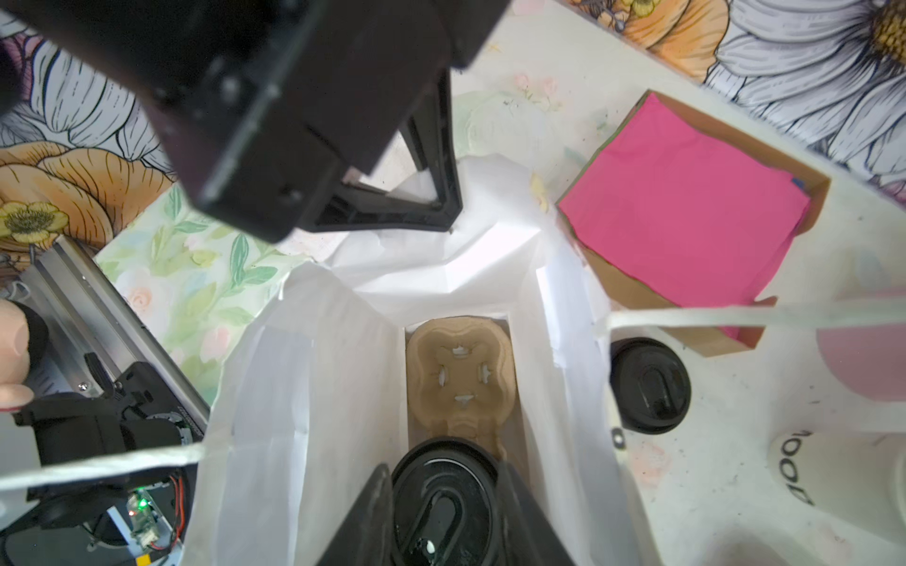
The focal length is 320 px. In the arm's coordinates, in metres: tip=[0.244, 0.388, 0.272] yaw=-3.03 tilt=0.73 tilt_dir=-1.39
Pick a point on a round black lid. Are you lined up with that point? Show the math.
Round black lid: pixel (441, 510)
Spot straight below the gripper: (460, 413)
Offset right in the image ~ -0.009 m
Offset up in the image ~ -0.045 m
Image right, in the arm's axes = (cos(yaw), sin(yaw)) = (cos(-3.03), sin(-3.03)) = (-0.994, -0.111)
Image up, in the arm's axes = (-sin(yaw), cos(yaw)) = (0.111, -0.994)
Move = offset right * image right + offset up * image up = -0.009 * (-0.994, -0.111) + (-0.045) * (0.111, -0.994) = (0.004, 0.046) m
Goal = tip + move = (0.244, 0.388) + (0.004, 0.046) = (0.248, 0.434) m
Length of the move = sqrt(0.004**2 + 0.046**2) = 0.046 m
Lined up (within 0.02 m)? 0.046 >= 0.02, so no
